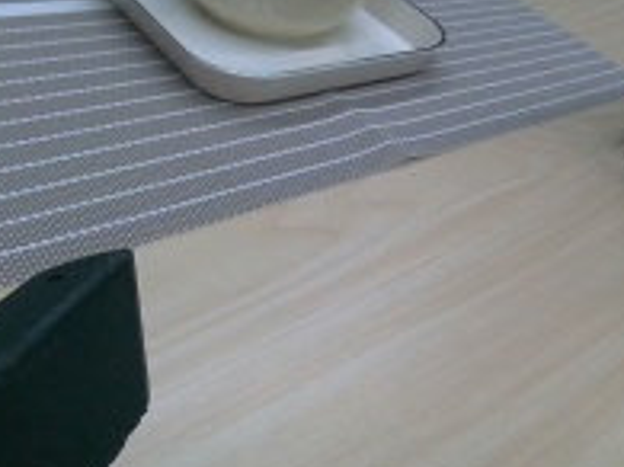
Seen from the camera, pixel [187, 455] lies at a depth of 18.2 cm.
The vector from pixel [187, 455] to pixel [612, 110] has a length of 31.8 cm.
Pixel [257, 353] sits 21.0 cm from the camera.
